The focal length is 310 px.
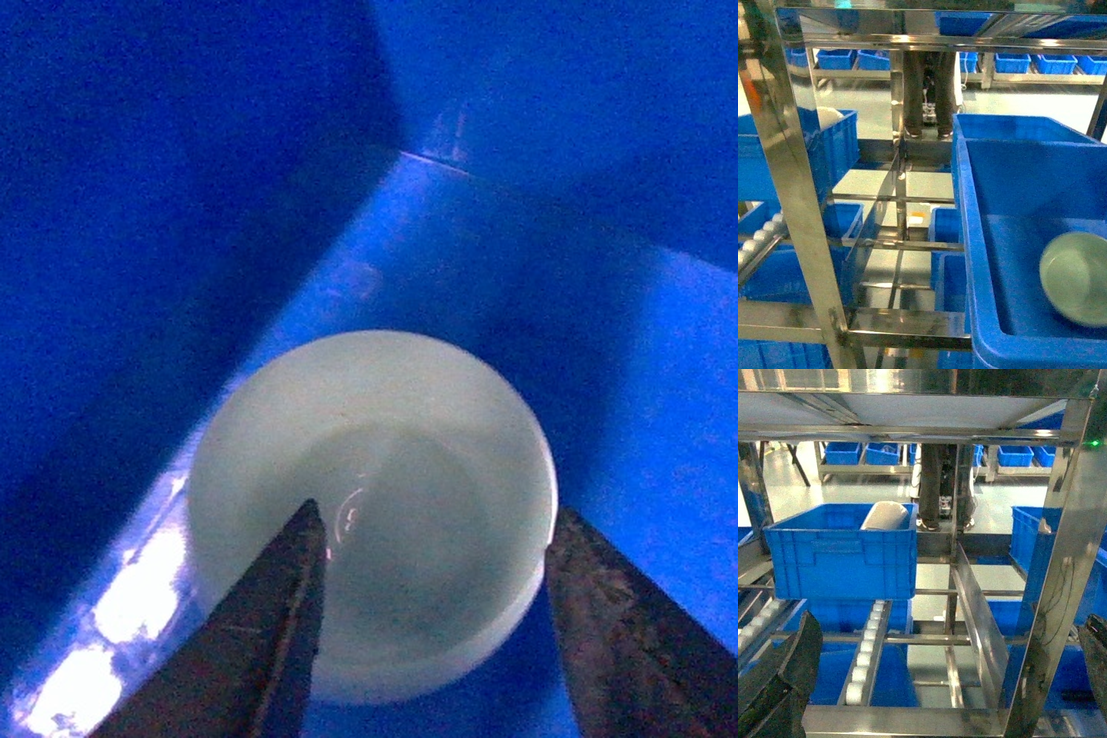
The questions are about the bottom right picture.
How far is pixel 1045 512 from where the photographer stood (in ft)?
0.845

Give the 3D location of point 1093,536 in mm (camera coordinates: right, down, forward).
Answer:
(135, -13, 242)

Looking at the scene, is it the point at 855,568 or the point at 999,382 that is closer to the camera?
the point at 999,382

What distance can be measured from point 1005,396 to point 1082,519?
108 millimetres

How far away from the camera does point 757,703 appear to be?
70 millimetres

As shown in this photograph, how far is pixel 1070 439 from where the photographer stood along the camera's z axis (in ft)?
0.718

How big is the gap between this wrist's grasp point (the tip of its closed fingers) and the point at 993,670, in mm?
448

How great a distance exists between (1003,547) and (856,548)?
60.1cm

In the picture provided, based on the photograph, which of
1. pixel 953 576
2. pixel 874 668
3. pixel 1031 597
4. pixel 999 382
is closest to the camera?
pixel 999 382

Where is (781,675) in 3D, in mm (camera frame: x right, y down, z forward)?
(-35, 31, 78)

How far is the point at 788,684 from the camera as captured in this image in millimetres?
81

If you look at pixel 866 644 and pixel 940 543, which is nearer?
pixel 866 644

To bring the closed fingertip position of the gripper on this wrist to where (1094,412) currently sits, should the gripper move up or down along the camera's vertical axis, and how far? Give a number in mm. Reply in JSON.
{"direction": "up", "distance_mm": 116}

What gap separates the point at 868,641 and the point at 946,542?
0.599 metres

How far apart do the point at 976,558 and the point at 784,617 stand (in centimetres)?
64.9

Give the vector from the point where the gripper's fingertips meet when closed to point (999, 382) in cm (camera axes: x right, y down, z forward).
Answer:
(3.9, -13.2, 9.5)

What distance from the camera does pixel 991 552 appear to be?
3.576ft

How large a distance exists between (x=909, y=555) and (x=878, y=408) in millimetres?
392

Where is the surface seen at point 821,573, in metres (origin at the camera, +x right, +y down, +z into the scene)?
(-0.219, 0.042, 0.673)

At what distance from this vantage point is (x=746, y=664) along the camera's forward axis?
1.785ft

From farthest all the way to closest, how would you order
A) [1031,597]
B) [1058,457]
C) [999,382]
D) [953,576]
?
[953,576], [1031,597], [1058,457], [999,382]

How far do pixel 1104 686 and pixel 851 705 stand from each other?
0.418 metres

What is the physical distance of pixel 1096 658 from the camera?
0.292ft

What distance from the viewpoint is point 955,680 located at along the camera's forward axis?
1060mm

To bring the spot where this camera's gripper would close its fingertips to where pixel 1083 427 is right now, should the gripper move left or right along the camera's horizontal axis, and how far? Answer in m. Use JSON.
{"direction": "right", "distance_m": 0.098}

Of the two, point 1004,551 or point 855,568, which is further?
point 1004,551

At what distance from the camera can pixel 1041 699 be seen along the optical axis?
340mm
